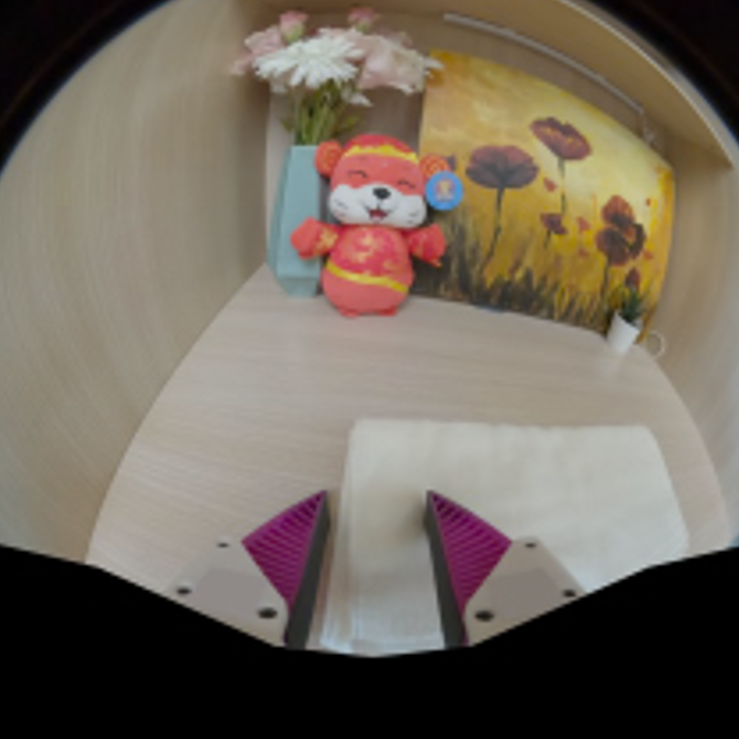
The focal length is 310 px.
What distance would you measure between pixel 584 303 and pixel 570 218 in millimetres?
141

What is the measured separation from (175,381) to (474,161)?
0.436 meters

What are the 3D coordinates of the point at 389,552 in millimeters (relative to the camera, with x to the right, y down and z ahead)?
(11, 110, 164)

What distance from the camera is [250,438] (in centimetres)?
22.8

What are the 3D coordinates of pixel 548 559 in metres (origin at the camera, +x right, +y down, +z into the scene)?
(0.062, 0.066, 0.078)

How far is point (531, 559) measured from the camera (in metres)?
0.082

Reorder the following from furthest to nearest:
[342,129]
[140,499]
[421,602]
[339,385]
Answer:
[342,129], [339,385], [140,499], [421,602]

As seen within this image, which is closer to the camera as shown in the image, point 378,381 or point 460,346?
point 378,381

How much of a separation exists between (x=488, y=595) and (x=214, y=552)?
9.3cm

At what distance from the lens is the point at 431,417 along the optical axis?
0.260 meters

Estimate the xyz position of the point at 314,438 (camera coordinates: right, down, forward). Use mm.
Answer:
(-43, 53, 235)

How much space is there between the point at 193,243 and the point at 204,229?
0.088 ft

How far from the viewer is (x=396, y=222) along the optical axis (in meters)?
0.308

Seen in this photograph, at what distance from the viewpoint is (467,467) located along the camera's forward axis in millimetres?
221

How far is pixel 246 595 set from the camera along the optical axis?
6.7cm

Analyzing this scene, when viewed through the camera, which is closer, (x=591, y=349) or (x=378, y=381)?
(x=378, y=381)

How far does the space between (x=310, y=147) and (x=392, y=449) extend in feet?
1.068

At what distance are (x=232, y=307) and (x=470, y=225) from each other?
331 millimetres

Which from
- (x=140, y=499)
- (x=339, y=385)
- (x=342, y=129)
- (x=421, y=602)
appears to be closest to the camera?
(x=421, y=602)

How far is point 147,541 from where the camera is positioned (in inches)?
5.74

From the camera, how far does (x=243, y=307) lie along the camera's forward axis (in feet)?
1.232

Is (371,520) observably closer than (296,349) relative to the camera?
Yes

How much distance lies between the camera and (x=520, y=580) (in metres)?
0.072
